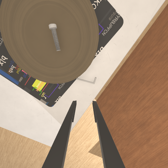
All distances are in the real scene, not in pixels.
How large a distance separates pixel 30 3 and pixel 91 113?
118.2cm

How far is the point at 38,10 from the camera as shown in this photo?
0.21 metres

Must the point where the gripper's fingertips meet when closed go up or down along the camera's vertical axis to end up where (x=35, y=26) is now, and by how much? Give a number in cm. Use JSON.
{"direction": "up", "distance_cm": 18.2}

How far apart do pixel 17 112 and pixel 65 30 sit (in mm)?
350

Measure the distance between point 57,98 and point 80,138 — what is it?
133.7cm

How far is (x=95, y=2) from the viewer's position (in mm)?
209

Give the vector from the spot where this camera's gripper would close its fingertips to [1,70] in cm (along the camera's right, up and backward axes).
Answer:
(-26.5, 7.6, -13.1)

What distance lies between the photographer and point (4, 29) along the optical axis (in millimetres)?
220

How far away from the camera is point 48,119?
34.7 cm

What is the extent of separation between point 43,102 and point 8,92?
12.5cm

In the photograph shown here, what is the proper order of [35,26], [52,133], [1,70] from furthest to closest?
[52,133], [1,70], [35,26]

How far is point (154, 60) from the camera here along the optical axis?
0.56 meters

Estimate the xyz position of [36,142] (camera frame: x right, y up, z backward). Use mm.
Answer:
(-804, -990, -1450)

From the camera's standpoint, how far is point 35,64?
258 millimetres

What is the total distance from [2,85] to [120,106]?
0.67 meters

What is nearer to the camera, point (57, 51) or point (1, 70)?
point (57, 51)

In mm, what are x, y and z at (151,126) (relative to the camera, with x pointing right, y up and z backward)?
(303, -189, -387)

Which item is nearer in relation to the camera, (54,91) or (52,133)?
(54,91)

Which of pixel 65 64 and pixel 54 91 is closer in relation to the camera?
pixel 65 64

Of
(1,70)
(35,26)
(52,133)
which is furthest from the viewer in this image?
(52,133)

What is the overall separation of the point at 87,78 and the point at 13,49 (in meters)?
0.22

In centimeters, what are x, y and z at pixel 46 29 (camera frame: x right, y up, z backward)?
(-9.8, 14.6, -22.9)

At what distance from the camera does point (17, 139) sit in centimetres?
143.9

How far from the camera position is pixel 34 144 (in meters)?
1.47

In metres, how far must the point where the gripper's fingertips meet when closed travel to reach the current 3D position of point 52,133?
0.32

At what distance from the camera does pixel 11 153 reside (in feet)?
5.17
